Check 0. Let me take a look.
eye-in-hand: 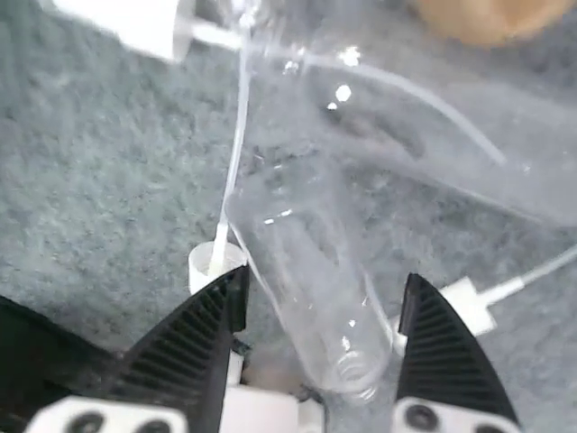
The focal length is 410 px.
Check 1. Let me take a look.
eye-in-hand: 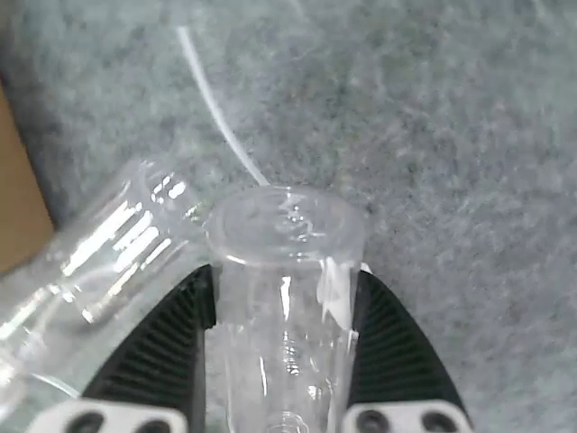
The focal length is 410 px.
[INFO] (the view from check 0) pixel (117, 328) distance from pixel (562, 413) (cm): 24
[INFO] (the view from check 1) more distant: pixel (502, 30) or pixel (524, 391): pixel (524, 391)
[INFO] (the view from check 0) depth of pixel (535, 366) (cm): 21
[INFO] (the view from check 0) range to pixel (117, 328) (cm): 20
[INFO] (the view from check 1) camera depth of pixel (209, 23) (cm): 16
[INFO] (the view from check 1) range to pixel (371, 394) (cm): 9
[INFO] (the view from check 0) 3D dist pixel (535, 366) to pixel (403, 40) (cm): 17
